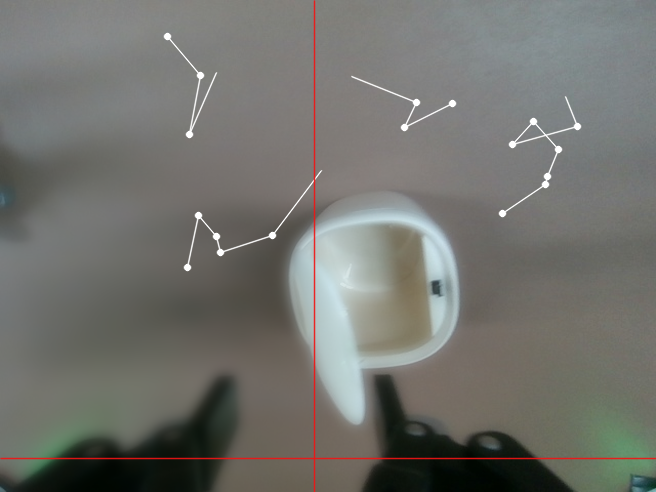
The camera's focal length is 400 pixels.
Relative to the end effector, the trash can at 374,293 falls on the right.
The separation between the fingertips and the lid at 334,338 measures 13 cm.
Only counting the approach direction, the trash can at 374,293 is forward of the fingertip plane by 27 cm.
